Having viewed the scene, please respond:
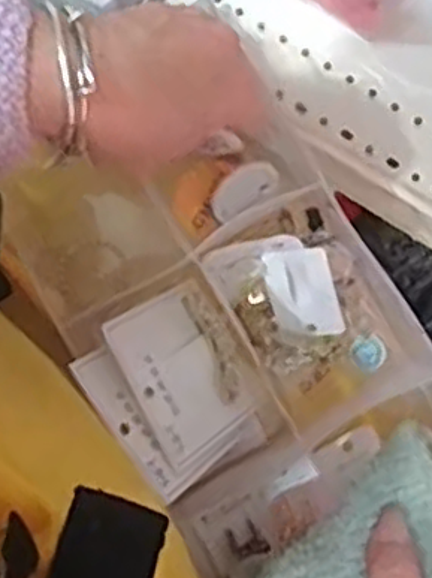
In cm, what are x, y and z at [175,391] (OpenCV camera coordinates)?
(-2.1, 5.1, 46.2)

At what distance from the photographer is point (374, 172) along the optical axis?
1.659ft

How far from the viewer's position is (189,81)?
372 mm

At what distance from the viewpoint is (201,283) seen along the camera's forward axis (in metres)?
0.490

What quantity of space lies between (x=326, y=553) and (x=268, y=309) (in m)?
0.140

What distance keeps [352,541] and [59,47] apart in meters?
0.246

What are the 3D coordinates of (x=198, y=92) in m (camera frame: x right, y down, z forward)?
(-0.008, -0.085, 0.376)

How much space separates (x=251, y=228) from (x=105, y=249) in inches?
3.32

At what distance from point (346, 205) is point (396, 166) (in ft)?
1.126

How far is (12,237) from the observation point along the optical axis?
0.531m

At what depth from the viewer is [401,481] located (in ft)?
1.368

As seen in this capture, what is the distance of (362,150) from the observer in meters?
0.504

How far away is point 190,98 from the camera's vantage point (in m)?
0.375

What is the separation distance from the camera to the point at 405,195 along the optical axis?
507 millimetres

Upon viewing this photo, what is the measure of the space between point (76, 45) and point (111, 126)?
0.119 ft

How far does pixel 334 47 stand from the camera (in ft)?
1.666

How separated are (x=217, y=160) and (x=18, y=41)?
6.60 inches

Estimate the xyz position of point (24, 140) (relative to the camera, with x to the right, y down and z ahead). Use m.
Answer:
(-0.078, -0.060, 0.353)
